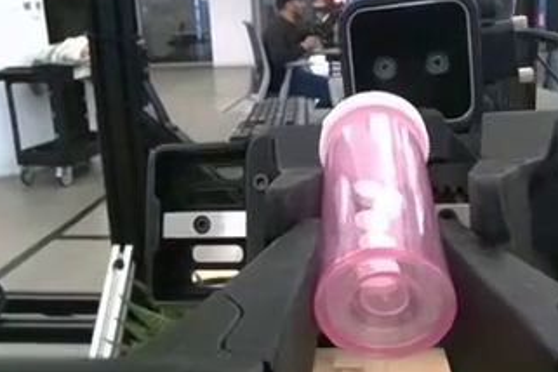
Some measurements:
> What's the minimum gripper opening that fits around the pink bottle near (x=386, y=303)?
Approximately 0.020 meters
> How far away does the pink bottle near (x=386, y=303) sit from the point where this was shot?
Approximately 0.089 meters
